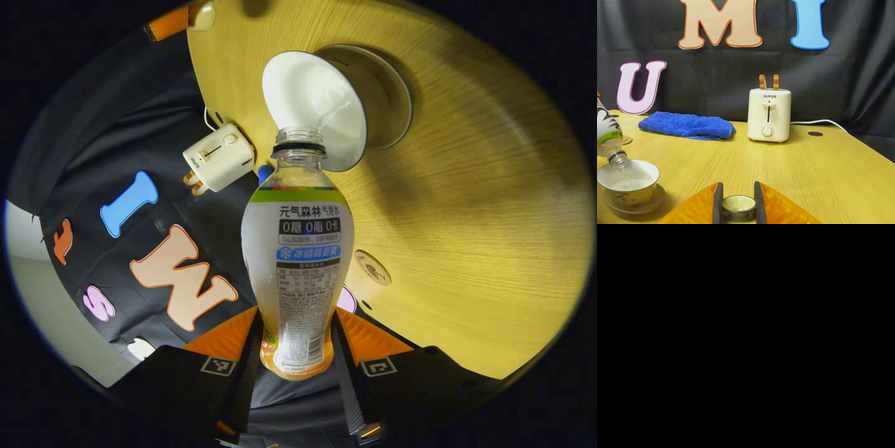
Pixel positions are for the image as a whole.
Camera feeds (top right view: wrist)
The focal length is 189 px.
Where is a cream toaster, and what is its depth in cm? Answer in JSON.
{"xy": [768, 115], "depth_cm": 57.5}
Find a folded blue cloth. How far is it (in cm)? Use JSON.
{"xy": [687, 126], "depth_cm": 64.2}
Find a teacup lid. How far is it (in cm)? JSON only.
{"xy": [738, 206], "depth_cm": 11.8}
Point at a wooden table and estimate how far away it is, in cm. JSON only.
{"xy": [845, 181], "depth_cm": 31.6}
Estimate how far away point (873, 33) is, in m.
0.699
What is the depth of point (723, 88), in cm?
90.0
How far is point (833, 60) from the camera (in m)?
0.777
